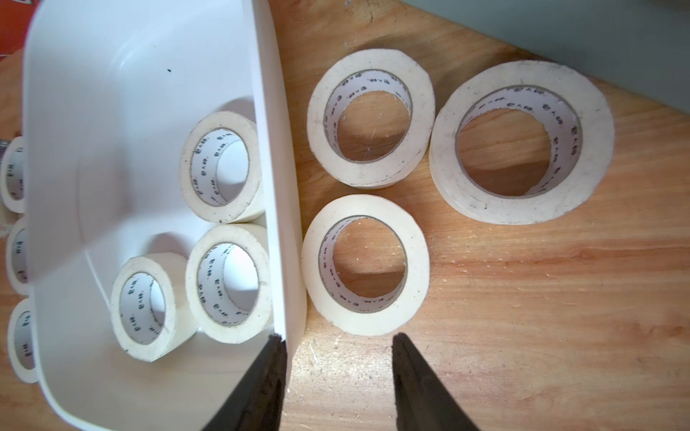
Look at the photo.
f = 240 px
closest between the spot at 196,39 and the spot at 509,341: the spot at 509,341
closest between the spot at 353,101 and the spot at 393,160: the spot at 393,160
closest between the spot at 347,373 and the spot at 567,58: the spot at 567,58
